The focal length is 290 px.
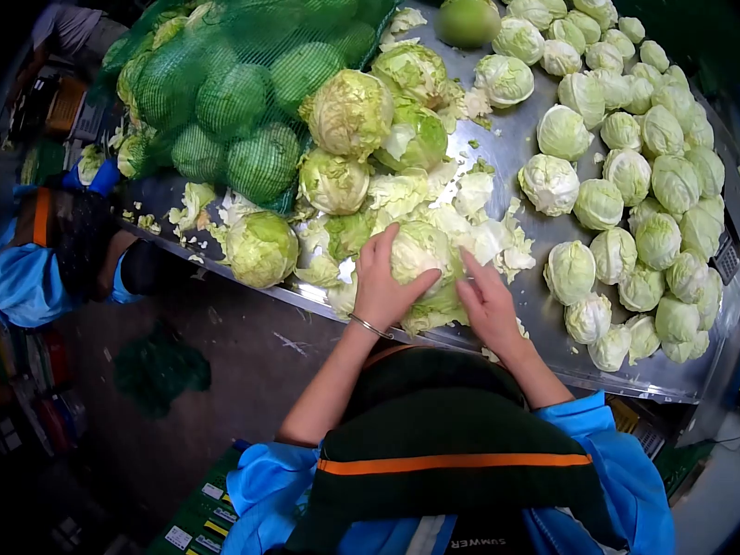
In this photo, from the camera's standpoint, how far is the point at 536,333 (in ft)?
1.559

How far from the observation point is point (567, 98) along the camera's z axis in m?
0.367

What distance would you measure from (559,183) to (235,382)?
1614mm

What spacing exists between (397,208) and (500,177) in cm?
20.6

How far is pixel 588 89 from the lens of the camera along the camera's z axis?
0.321 metres

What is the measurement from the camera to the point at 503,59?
33.6cm

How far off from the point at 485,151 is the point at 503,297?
0.947ft

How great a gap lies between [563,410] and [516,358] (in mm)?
100

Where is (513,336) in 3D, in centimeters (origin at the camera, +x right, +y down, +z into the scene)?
(17.7, 7.5, 31.7)

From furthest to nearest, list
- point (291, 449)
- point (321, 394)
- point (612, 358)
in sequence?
point (612, 358) > point (321, 394) > point (291, 449)

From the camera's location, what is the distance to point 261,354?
4.473 feet

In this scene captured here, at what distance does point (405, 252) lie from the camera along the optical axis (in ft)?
1.192

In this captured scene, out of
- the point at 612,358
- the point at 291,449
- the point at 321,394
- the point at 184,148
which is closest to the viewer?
the point at 291,449

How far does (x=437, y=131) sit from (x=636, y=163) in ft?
1.324

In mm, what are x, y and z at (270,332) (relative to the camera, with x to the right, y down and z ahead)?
(-521, 287, 1402)

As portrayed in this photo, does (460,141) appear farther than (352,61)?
Yes

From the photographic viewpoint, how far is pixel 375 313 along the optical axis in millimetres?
335

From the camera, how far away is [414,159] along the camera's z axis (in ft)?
1.264

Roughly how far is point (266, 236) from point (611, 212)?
1.878 feet

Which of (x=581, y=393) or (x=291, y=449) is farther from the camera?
(x=581, y=393)

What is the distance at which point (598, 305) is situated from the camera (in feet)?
1.244

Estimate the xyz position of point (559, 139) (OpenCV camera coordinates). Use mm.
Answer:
(317, -235, 361)

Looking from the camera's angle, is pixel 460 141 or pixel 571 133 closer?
pixel 571 133
